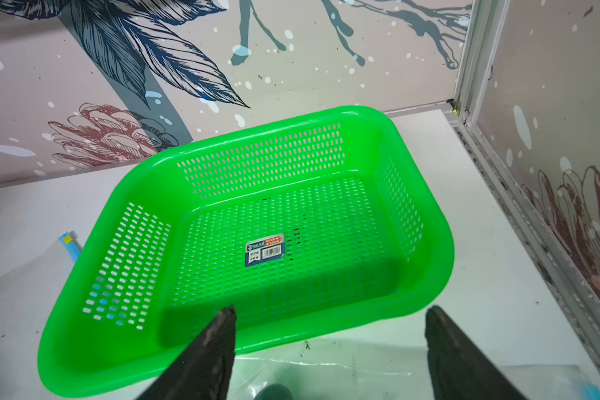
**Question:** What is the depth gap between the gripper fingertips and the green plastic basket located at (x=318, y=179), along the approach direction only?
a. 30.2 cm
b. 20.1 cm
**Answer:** a

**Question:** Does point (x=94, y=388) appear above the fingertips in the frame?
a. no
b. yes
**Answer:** a

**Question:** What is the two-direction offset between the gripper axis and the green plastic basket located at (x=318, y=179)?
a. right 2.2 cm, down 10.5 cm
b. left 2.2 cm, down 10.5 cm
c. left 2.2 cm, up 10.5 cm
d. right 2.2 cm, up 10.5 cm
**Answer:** b

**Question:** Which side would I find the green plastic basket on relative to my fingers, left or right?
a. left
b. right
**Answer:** a

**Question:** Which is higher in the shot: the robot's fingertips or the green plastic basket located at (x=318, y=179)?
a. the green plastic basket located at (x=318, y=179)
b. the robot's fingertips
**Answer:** a

